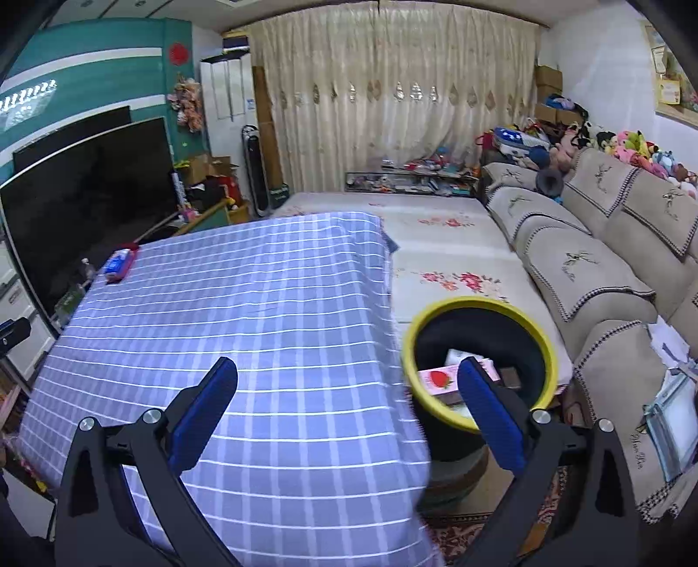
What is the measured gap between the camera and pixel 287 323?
0.32m

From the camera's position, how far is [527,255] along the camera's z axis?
1.18 meters

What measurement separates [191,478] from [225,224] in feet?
7.36

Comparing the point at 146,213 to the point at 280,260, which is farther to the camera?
the point at 146,213

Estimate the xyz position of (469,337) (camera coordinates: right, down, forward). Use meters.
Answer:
(0.213, 0.090, 0.426)

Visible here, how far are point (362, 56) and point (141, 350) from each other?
2.92 m

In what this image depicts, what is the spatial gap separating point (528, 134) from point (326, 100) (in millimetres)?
2026

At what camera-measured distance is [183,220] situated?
1.73 m

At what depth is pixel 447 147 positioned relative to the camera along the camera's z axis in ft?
7.75

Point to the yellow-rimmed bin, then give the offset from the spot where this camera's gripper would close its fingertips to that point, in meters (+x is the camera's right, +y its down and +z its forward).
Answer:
(480, 305), offset (0.216, -0.006, 0.268)

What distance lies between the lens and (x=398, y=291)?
1189 mm

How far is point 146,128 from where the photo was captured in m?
1.28

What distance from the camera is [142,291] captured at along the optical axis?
40.4cm

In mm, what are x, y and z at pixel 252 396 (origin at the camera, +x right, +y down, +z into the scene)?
(-94, 111, 243)

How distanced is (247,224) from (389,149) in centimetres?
247.1

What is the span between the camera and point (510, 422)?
2.51 inches

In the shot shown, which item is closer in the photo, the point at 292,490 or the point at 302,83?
the point at 292,490
